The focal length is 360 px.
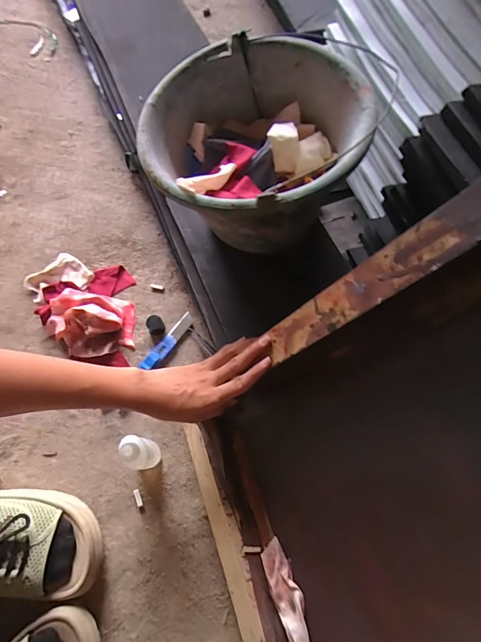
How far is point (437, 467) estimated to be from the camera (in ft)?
1.013

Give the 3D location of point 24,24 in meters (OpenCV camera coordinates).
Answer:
(-0.469, -0.643, 0.786)

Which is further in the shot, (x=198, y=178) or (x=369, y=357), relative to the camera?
(x=198, y=178)

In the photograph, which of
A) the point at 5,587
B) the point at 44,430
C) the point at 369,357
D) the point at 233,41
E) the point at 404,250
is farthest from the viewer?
the point at 44,430

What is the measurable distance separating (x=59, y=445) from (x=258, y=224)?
0.383 meters

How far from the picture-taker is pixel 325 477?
364 mm

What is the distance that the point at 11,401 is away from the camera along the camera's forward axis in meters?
0.308

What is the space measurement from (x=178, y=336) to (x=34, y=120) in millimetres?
526

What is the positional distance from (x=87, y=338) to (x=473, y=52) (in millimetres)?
570

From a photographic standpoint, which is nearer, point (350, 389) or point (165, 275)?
point (350, 389)

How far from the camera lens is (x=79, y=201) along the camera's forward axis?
0.625 meters

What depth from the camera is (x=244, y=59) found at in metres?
0.434

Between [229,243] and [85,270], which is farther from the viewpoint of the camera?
[85,270]

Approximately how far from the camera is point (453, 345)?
285 millimetres

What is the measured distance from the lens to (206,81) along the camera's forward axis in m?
0.443

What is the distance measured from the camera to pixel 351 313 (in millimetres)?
300

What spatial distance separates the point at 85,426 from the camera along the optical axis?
488mm

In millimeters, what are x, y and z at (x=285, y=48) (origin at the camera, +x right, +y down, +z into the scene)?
(54, -326, 433)

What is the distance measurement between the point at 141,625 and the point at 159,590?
37 millimetres

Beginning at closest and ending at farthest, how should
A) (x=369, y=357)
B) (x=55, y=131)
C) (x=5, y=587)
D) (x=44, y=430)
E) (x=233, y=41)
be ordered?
(x=369, y=357) < (x=5, y=587) < (x=233, y=41) < (x=44, y=430) < (x=55, y=131)

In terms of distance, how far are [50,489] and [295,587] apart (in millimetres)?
317

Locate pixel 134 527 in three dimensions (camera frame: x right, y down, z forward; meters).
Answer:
(-0.131, 0.256, 0.449)

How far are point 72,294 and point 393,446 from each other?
17.96 inches
